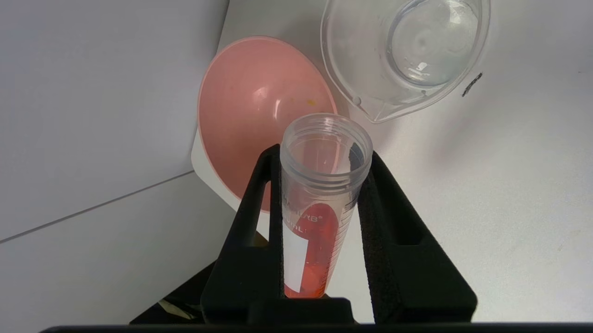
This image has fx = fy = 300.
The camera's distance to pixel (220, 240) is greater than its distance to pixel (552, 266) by 53.4 centimetres.
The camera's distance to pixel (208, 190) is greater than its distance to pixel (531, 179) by 32.4 centimetres.
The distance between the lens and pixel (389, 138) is 27.6 centimetres.
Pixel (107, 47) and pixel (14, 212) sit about 17.9 centimetres from each other.
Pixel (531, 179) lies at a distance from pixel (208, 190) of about 46.8 centimetres.
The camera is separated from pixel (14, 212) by 27.7 centimetres.
